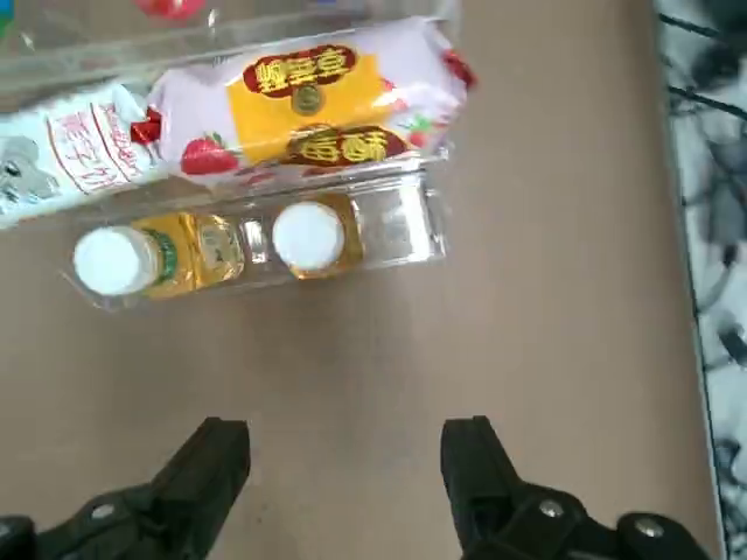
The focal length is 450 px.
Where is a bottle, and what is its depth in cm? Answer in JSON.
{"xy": [169, 256], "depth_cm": 29.5}
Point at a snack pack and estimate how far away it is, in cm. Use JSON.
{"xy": [322, 104], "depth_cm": 23.6}
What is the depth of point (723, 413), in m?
0.445
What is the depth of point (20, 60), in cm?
27.2
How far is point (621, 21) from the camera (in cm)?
40.2
